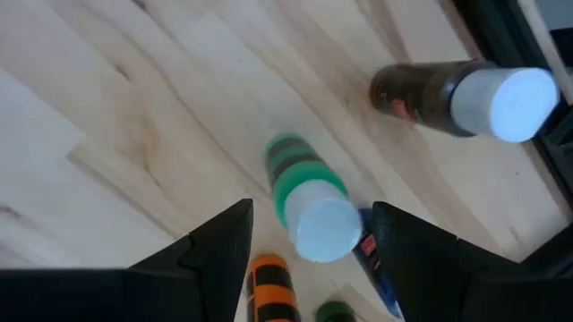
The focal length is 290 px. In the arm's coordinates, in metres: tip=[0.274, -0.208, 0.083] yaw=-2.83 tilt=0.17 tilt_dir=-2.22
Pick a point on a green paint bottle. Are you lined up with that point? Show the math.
Green paint bottle: at (304, 199)
Where the gripper would land: (316, 212)
Offset right in the picture ≈ -0.004 m
Offset up in the picture ≈ 0.003 m
Picture right, in the arm's axes = (cos(yaw), sin(yaw)) = (cos(-2.83), sin(-2.83)) = (-0.952, -0.307)
Picture up, in the arm's axes = (-sin(yaw), cos(yaw)) = (0.307, -0.952)
Move = offset right · picture right + offset up · picture up = -0.004 · (-0.952, -0.307) + 0.003 · (0.307, -0.952) = (0.005, -0.002) m
Goal = tip + move = (0.274, -0.208) + (0.005, -0.002) = (0.279, -0.210) m
Length of the move = √(0.005² + (-0.002)²) = 0.005 m
Lined up (within 0.02 m)? 0.005 < 0.02, so yes
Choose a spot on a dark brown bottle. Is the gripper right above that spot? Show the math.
Dark brown bottle: at (466, 97)
Where the gripper would land: (316, 212)
Offset right in the picture ≈ 0.066 m
Offset up in the picture ≈ 0.042 m
Picture right, in the arm's axes = (cos(yaw), sin(yaw)) = (cos(-2.83), sin(-2.83)) = (-0.952, -0.307)
Picture up, in the arm's axes = (-sin(yaw), cos(yaw)) = (0.307, -0.952)
Move = offset right · picture right + offset up · picture up = 0.066 · (-0.952, -0.307) + 0.042 · (0.307, -0.952) = (-0.050, -0.060) m
Goal = tip + move = (0.274, -0.208) + (-0.050, -0.060) = (0.224, -0.268) m
Length of the move = √((-0.050)² + (-0.060)²) = 0.078 m
Lined up (within 0.02 m)? 0.078 ≥ 0.02, so no
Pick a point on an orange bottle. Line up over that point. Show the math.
Orange bottle: at (275, 288)
Where the gripper would land: (316, 212)
Offset right in the picture ≈ -0.011 m
Offset up in the picture ≈ -0.080 m
Picture right, in the arm's axes = (cos(yaw), sin(yaw)) = (cos(-2.83), sin(-2.83)) = (-0.952, -0.307)
Picture up, in the arm's axes = (-sin(yaw), cos(yaw)) = (0.307, -0.952)
Move = offset right · picture right + offset up · picture up = -0.011 · (-0.952, -0.307) + (-0.080) · (0.307, -0.952) = (-0.014, 0.080) m
Goal = tip + move = (0.274, -0.208) + (-0.014, 0.080) = (0.260, -0.128) m
Length of the move = √((-0.014)² + 0.080²) = 0.081 m
Lined up already (within 0.02 m)? 0.081 ≥ 0.02, so no
